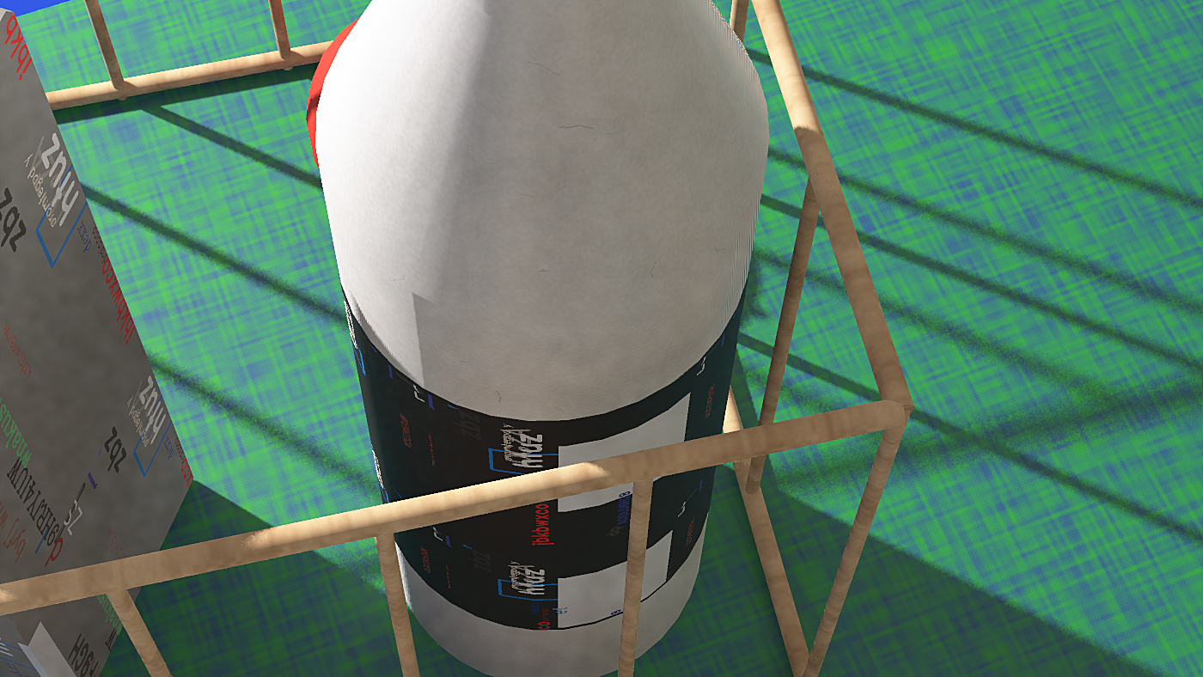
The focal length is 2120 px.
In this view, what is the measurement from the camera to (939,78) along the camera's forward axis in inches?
22.98

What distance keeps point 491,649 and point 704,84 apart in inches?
7.75

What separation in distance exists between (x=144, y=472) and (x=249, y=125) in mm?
123

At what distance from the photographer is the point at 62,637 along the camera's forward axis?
468mm

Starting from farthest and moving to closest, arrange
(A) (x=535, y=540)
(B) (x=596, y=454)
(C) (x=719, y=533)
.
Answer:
(C) (x=719, y=533) > (A) (x=535, y=540) > (B) (x=596, y=454)

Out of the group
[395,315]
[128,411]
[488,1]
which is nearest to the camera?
[488,1]

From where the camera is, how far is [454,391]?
365 mm

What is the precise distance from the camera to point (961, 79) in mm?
584

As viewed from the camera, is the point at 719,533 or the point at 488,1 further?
the point at 719,533

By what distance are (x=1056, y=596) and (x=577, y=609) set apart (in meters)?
0.130

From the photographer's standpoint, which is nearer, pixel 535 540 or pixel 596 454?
pixel 596 454

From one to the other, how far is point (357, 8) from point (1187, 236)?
9.25 inches

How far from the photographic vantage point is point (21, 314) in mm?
392

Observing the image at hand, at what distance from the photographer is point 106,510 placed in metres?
0.470

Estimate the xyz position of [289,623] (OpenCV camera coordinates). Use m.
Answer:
(-0.075, 0.068, 0.509)

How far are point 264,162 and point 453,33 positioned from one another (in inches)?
10.57

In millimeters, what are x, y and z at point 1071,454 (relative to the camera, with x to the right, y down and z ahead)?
(118, 29, 533)

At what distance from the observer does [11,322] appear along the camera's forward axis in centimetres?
38.9

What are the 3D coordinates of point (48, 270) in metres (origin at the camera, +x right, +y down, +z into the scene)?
(-0.104, -0.013, 0.398)

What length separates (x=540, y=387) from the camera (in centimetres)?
35.7

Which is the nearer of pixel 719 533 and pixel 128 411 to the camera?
pixel 128 411

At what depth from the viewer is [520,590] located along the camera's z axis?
1.463 ft
